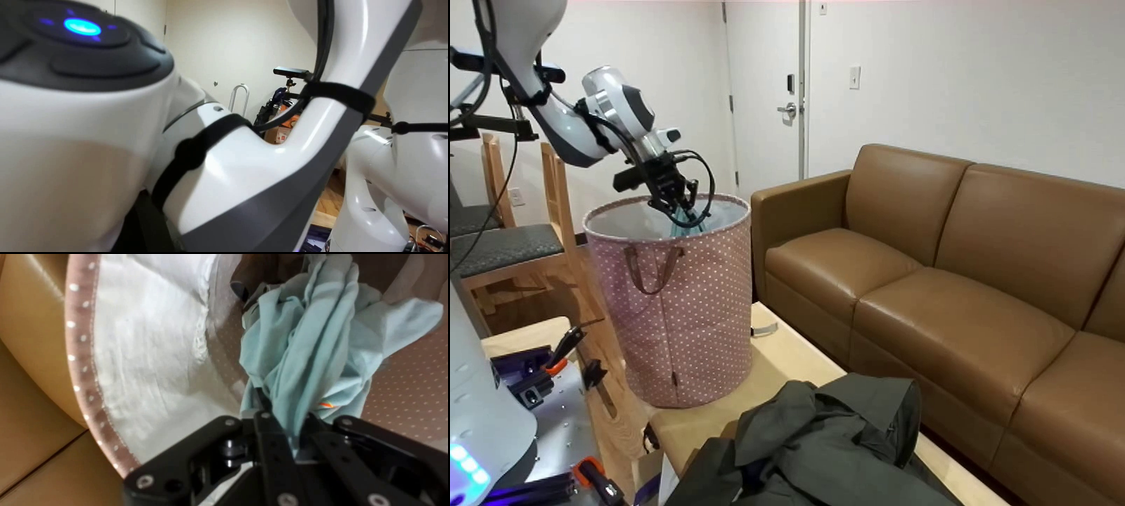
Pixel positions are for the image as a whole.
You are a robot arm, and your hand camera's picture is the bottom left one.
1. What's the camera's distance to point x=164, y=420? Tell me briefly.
The depth at point x=164, y=420 is 28.2 cm.
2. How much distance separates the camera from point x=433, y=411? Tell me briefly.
In camera coordinates, point x=433, y=411 has a depth of 36.0 cm.
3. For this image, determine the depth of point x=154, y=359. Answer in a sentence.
In this image, the depth of point x=154, y=359 is roughly 27.5 cm.
